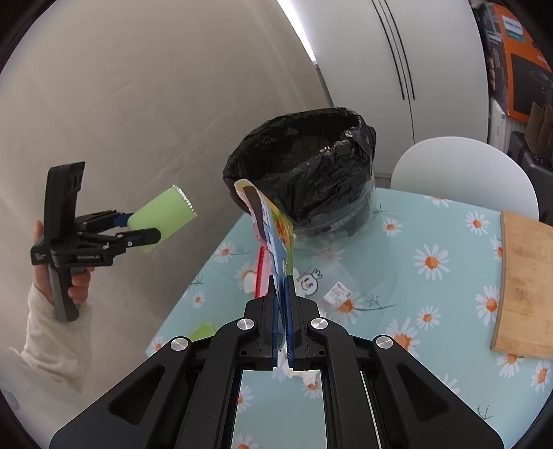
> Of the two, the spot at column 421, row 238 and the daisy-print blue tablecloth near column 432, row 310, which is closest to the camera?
It's the daisy-print blue tablecloth near column 432, row 310.
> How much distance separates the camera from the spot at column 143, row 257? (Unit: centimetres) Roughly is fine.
Maybe 55cm.
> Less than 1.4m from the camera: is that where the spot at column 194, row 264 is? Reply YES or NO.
YES
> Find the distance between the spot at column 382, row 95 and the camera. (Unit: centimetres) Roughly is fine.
The depth is 92cm.
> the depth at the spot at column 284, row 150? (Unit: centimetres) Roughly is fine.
Estimated at 44cm.
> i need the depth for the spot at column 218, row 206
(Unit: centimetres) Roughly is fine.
73cm or so.
